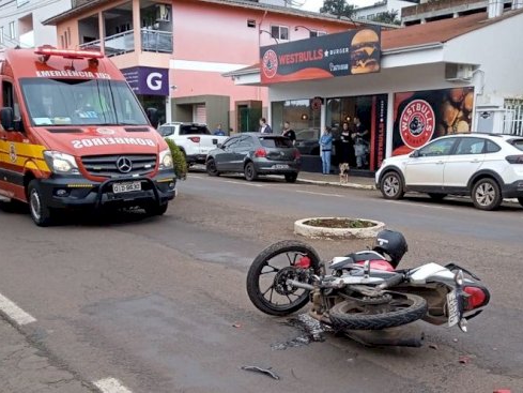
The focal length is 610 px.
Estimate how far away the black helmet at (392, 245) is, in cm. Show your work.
Edge pixels: (378, 233), (404, 255)
Real size ~ 26.7 cm
Size in the image = sqrt((404 - 378)**2 + (255 - 233)**2) = 34 px
Depth = focal length * real size / size in the image = 610 * 26.7 / 34 = 479.0 cm
